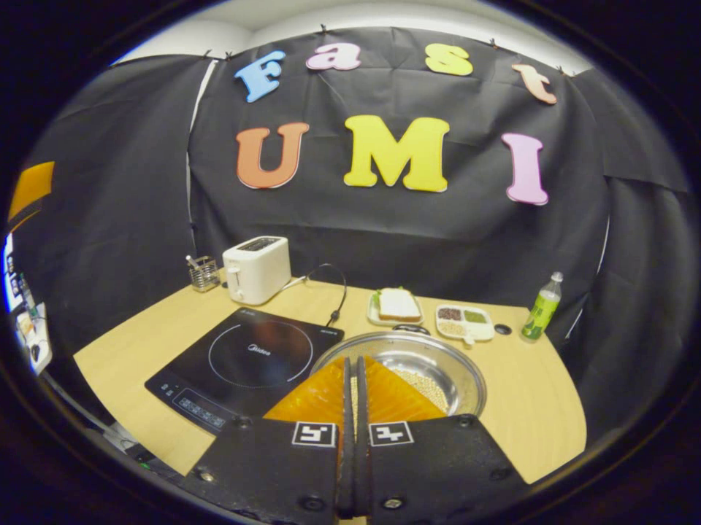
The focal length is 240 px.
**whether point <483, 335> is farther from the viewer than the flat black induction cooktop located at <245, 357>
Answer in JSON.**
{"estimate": true}

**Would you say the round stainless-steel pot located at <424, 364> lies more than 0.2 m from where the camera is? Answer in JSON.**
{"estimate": true}

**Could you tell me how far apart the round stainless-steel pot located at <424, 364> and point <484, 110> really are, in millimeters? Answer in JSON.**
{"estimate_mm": 932}

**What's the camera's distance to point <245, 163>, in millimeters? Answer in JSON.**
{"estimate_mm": 768}

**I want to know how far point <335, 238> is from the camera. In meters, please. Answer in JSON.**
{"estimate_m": 0.832}

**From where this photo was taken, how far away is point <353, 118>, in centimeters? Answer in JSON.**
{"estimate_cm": 69.0}

